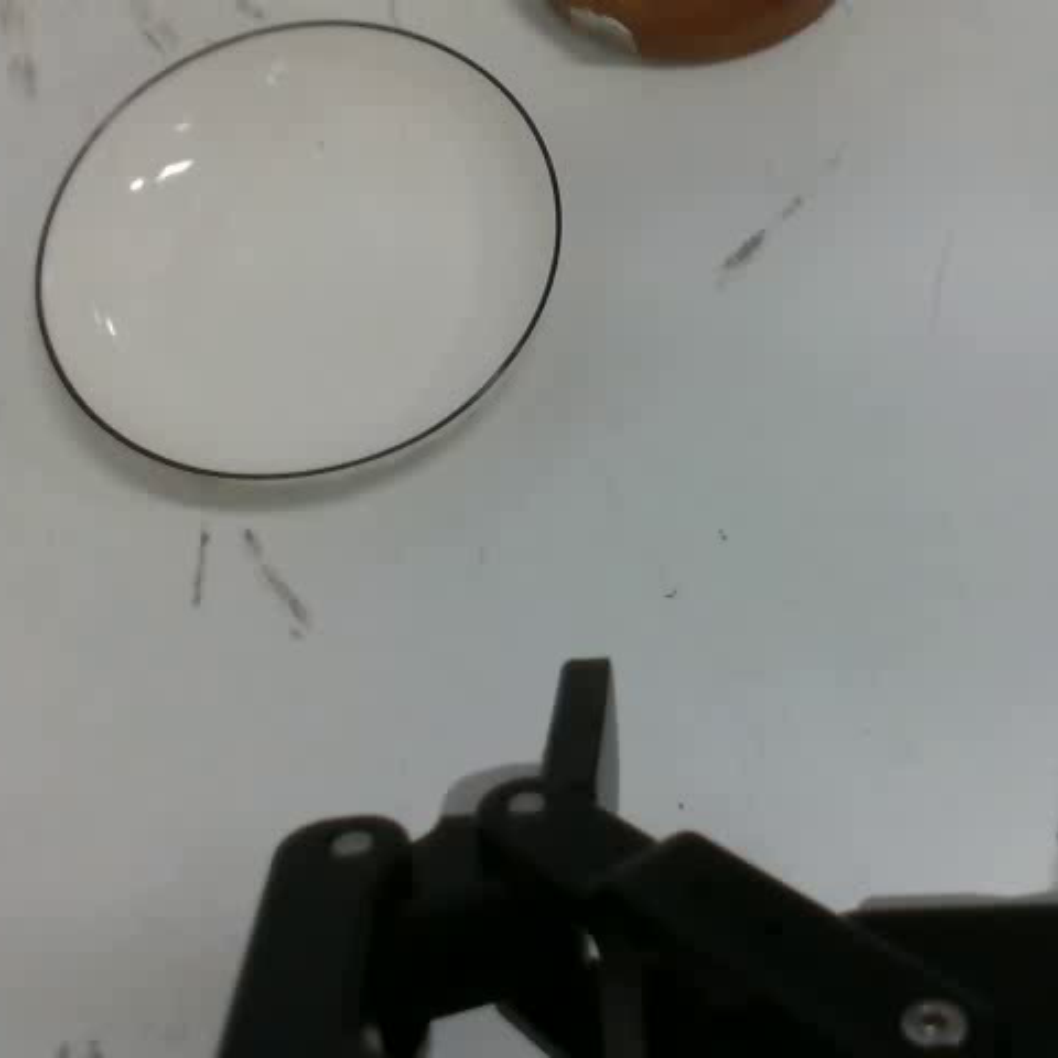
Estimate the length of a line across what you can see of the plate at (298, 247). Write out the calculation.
Actual size ≈ 18.1 cm
Edges: (38, 302), (557, 198)
Size in the image = √((557 − 38)² + (302 − 198)²) = 529 px
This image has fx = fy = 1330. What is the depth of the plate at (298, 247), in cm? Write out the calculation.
Distance from the camera = focal length × actual size / size in the image = 1330 × 18.1 / 529 = 45.5 cm
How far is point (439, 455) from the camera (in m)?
0.45
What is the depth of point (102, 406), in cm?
44.9
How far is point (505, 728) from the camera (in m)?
0.42
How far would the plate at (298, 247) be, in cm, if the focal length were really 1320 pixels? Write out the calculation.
Distance from the camera = focal length × actual size / size in the image = 1320 × 18.1 / 529 = 45.2 cm
